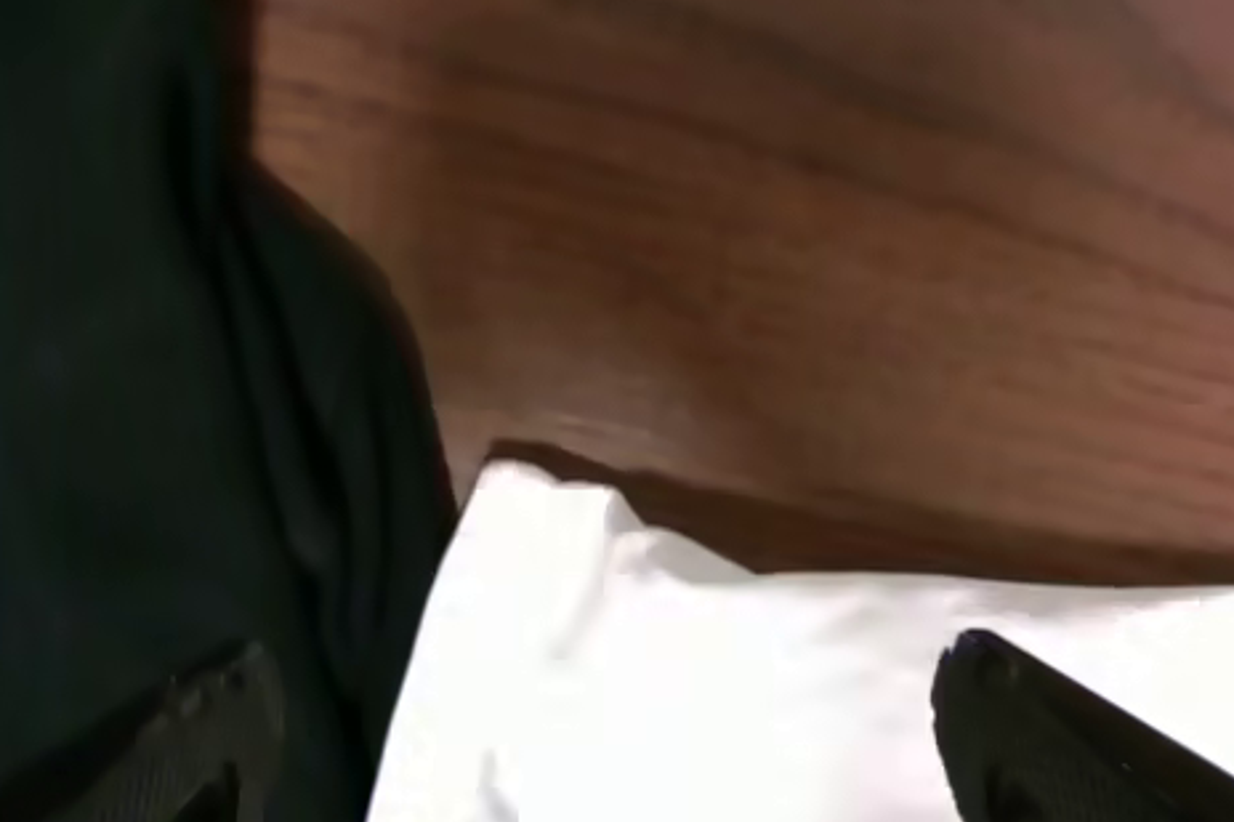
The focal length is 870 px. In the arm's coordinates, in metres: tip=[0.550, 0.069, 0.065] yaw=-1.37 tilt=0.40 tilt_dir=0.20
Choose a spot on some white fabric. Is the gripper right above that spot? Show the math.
White fabric: pixel (666, 700)
Where the gripper would land: (605, 531)
Error right in the picture ≈ 0.011 m
Error up in the picture ≈ -0.034 m
Picture right, in the arm's axes = (cos(yaw), sin(yaw)) = (cos(-1.37), sin(-1.37)) = (0.199, -0.980)
Picture up, in the arm's axes = (-sin(yaw), cos(yaw)) = (0.980, 0.199)
Move = error right × picture right + error up × picture up = 0.011 × (0.199, -0.980) + (-0.034) × (0.980, 0.199) = (-0.031, -0.018) m
Goal = tip + move = (0.550, 0.069) + (-0.031, -0.018) = (0.519, 0.051) m
Distance to move = √((-0.031)² + (-0.018)²) = 0.036 m
Lined up (within 0.02 m)? 0.036 ≥ 0.02, so no
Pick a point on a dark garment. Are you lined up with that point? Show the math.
Dark garment: pixel (99, 480)
Where the gripper would land: (605, 531)
Error right in the picture ≈ -0.093 m
Error up in the picture ≈ 0.011 m
Picture right, in the arm's axes = (cos(yaw), sin(yaw)) = (cos(-1.37), sin(-1.37)) = (0.199, -0.980)
Picture up, in the arm's axes = (-sin(yaw), cos(yaw)) = (0.980, 0.199)
Move = error right × picture right + error up × picture up = -0.093 × (0.199, -0.980) + 0.011 × (0.980, 0.199) = (-0.008, 0.093) m
Goal = tip + move = (0.550, 0.069) + (-0.008, 0.093) = (0.542, 0.162) m
Distance to move = √((-0.008)² + 0.093²) = 0.093 m
Lined up (within 0.02 m)? 0.093 ≥ 0.02, so no
